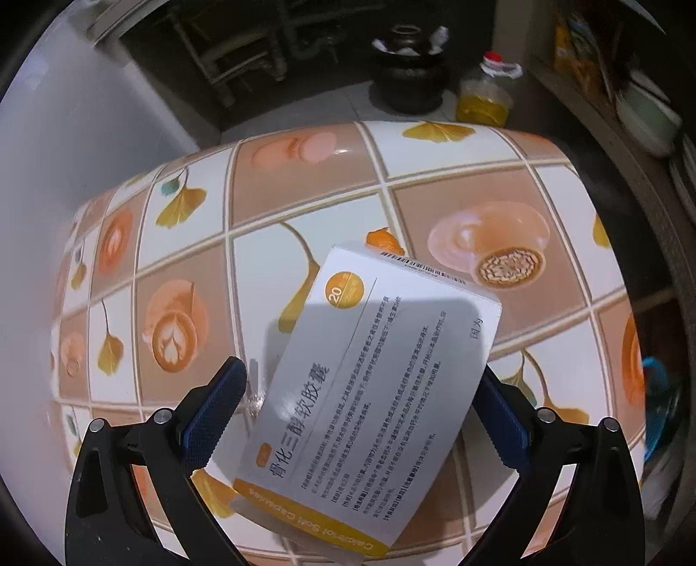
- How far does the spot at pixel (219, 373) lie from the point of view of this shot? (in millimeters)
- 93 mm
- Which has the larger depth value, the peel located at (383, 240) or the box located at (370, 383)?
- the peel
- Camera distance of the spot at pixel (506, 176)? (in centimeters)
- 13.0 cm
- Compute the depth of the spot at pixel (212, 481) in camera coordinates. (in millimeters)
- 105 mm
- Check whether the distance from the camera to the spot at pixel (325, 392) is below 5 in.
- yes
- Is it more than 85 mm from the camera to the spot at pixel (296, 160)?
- yes
